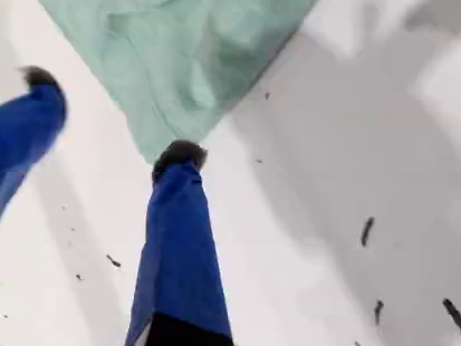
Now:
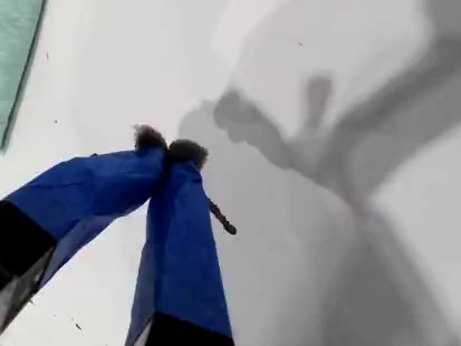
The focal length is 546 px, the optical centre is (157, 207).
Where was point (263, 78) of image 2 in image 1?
out of view
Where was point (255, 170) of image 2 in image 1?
out of view
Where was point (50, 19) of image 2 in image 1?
[287, 60]
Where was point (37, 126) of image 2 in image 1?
[234, 155]
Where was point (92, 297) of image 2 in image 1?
[259, 328]
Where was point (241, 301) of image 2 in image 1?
out of view
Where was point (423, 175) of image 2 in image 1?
out of view
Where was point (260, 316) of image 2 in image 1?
out of view
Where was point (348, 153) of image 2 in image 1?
out of view
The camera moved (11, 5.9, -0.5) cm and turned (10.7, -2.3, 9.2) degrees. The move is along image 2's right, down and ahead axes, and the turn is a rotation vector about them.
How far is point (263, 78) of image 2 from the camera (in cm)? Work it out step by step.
Same point in image 1: out of view, so can't triangulate
Depth ≈ 18.7 cm
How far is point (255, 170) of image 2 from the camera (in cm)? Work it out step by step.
Same point in image 1: out of view, so can't triangulate
Depth ≈ 19.6 cm
